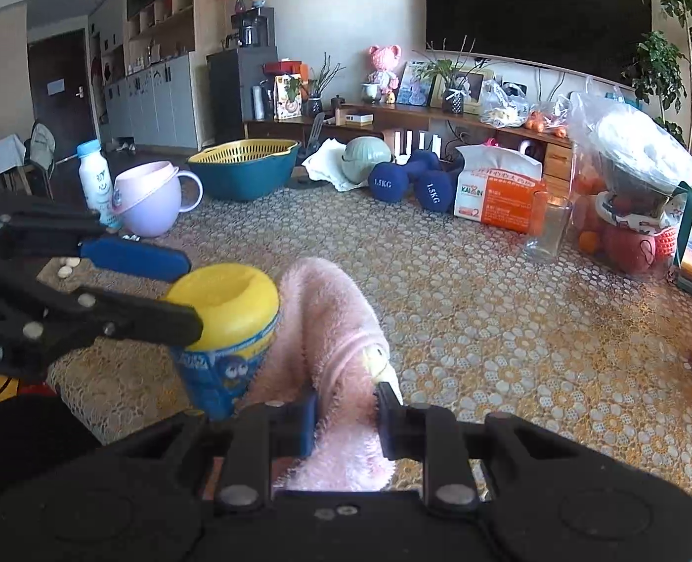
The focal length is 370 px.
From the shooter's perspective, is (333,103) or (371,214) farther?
(333,103)

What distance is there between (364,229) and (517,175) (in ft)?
0.768

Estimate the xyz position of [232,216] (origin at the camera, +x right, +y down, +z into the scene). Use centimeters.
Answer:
(-17.1, -9.8, 53.4)

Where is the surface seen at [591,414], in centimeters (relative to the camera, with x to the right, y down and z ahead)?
(18.8, 9.9, 22.2)

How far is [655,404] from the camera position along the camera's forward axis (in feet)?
0.715

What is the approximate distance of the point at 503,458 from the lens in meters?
0.067

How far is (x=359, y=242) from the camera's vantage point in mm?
453

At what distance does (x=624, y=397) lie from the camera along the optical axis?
0.758 ft

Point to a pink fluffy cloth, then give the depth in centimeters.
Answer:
(334, 342), 13.4 centimeters

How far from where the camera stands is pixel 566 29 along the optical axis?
3.883ft

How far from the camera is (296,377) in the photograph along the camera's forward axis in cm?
14.7

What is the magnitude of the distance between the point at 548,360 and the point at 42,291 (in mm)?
337

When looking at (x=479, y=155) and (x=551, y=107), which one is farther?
(x=551, y=107)

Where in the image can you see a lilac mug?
(151, 198)

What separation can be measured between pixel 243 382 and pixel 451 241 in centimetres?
35.9

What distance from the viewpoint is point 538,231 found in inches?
16.49

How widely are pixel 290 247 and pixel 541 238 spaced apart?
1.036 ft

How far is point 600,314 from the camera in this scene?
1.070 feet

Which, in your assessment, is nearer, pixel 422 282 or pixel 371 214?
pixel 422 282
